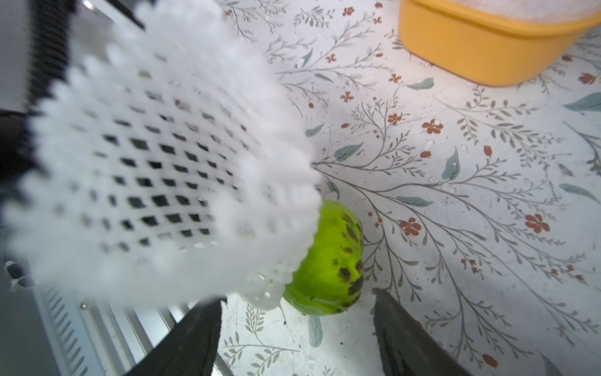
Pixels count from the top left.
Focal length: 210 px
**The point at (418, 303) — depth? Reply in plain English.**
It's roughly 6.4 in from the lens.

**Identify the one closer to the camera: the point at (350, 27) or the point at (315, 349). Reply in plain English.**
Going with the point at (315, 349).

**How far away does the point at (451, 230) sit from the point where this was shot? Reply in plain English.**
Depth: 6.9 in.

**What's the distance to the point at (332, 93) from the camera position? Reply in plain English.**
About 9.9 in from the camera.

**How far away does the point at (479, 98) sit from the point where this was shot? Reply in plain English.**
8.1 in.

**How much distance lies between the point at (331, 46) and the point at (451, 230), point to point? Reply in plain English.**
approx 9.6 in

